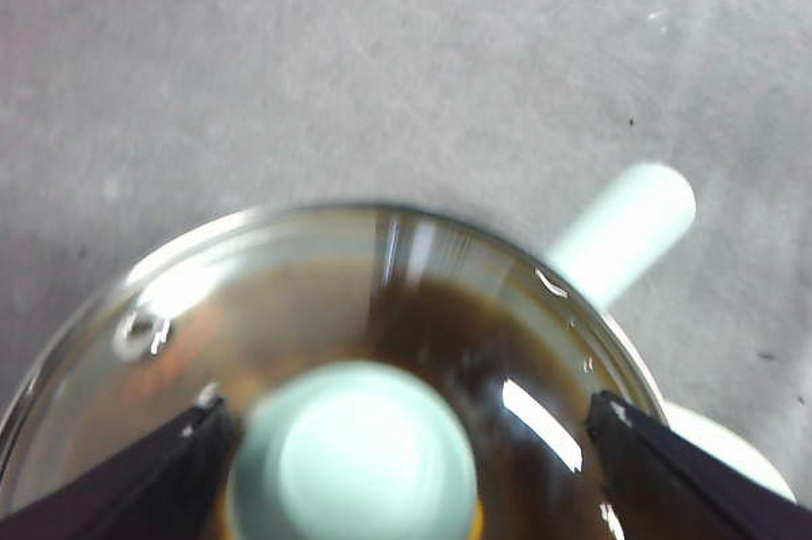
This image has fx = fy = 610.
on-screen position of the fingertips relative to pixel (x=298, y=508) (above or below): above
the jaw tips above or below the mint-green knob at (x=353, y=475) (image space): above
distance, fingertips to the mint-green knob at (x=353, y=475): 0.019 m
